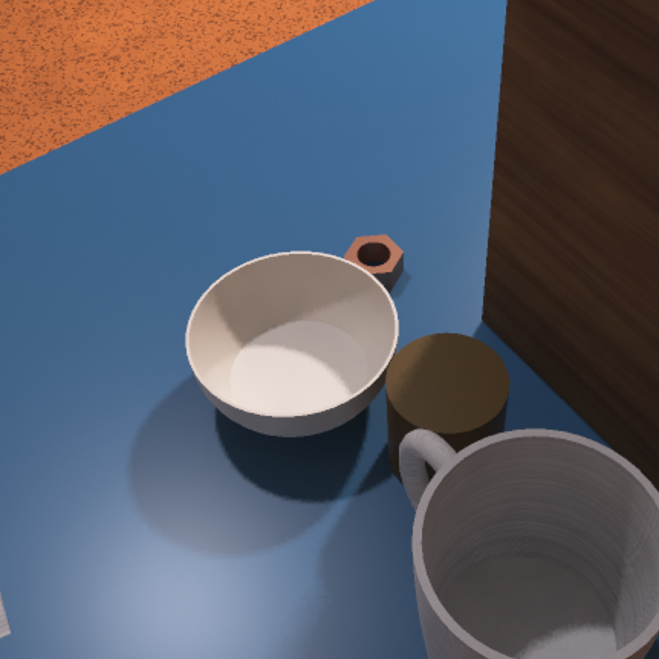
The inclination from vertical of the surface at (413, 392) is 90°.
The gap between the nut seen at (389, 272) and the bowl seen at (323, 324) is 2.0 cm.
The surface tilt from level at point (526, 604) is 0°.
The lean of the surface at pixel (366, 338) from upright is 40°.
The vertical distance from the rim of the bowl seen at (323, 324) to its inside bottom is 3.2 cm.
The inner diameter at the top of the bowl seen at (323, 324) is 8.8 cm.
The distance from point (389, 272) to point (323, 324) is 4.2 cm.
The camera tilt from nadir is 39°.
